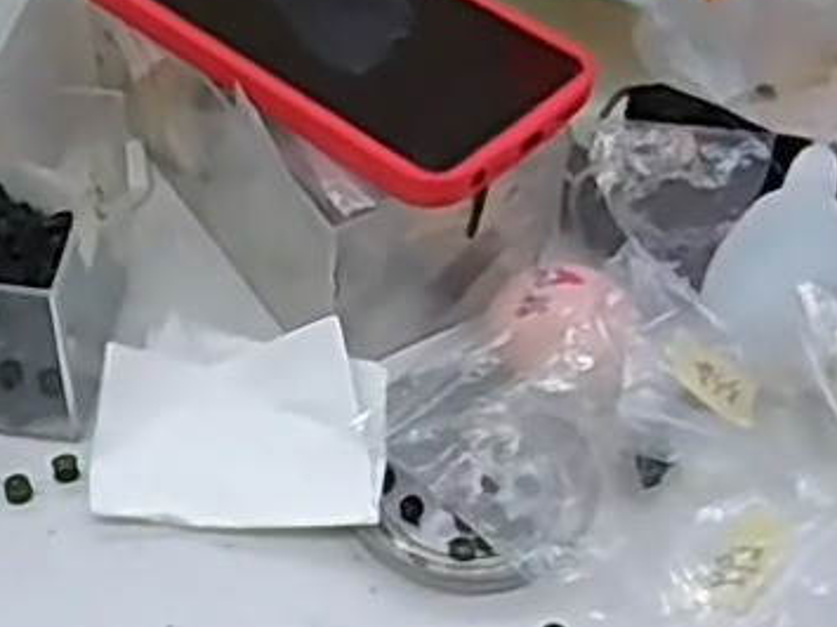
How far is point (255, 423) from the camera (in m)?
0.403
